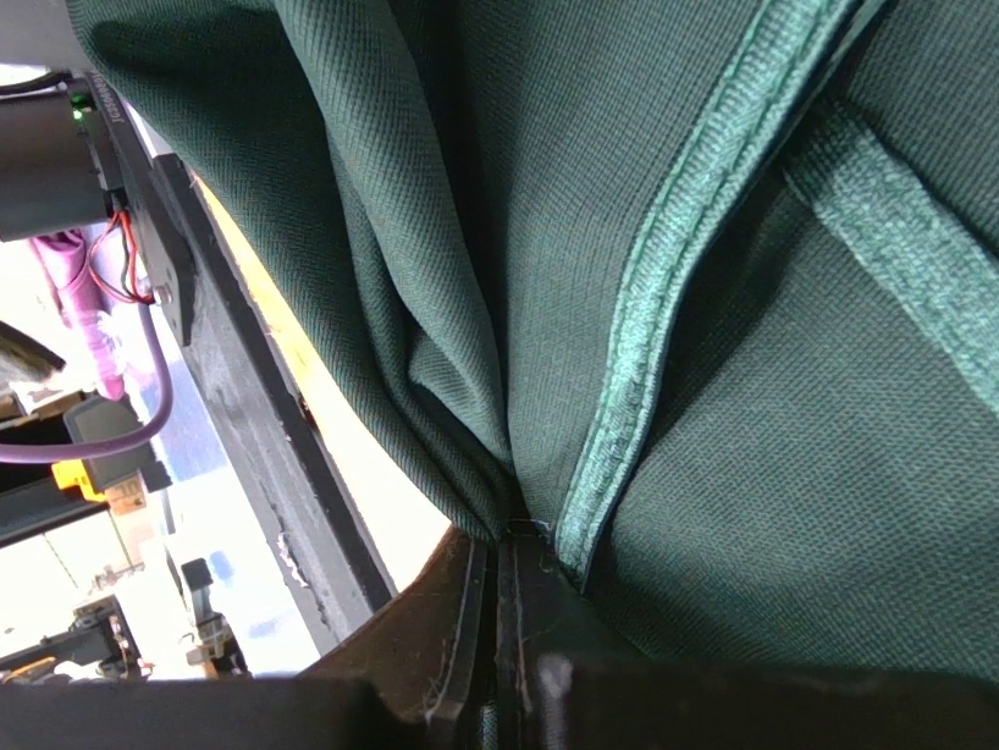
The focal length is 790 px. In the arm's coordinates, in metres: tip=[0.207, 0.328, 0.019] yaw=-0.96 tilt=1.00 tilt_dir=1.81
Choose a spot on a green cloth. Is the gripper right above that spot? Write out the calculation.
Green cloth: pixel (842, 514)
Going straight down, the gripper lands at: (499, 523)
Offset right in the image ~ 0.063 m
Offset up in the image ~ 0.040 m
Image right, in the arm's axes = (cos(yaw), sin(yaw)) = (cos(-0.96), sin(-0.96)) = (0.574, -0.819)
Image up, in the arm's axes = (-sin(yaw), cos(yaw)) = (0.819, 0.574)
Move = offset right * image right + offset up * image up = 0.063 * (0.574, -0.819) + 0.040 * (0.819, 0.574) = (0.069, -0.029) m
Goal = tip + move = (0.207, 0.328) + (0.069, -0.029) = (0.276, 0.299) m
Distance to move = sqrt(0.069**2 + (-0.029)**2) = 0.075 m
Lined up (within 0.02 m)? 0.075 >= 0.02, so no
